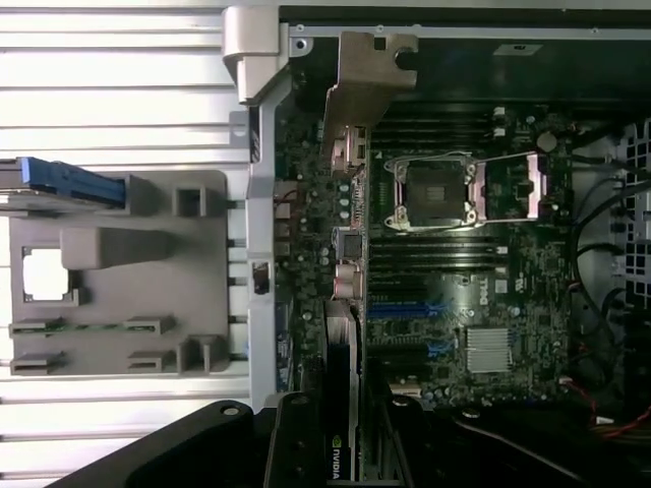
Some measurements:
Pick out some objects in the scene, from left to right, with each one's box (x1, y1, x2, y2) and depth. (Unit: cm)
- blue plastic part: [16, 157, 126, 207]; 28.1 cm
- green motherboard: [276, 104, 574, 408]; 39.9 cm
- blue plastic part: [367, 302, 447, 319]; 40.2 cm
- blue plastic part: [427, 342, 453, 359]; 39.8 cm
- silver heatsink: [467, 328, 512, 373]; 40.3 cm

